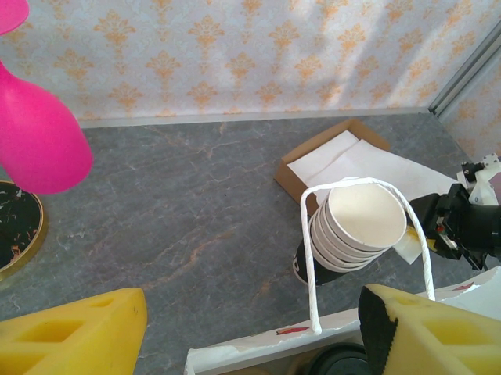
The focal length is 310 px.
Operator: Going 100 mm along the direction the fingers point: short of the black plate at pixel (12,226) still?
Robot: Yes.
Operator: What direction, left or right, puts the gripper in line with the black plate at pixel (12,226)?
Robot: Left.
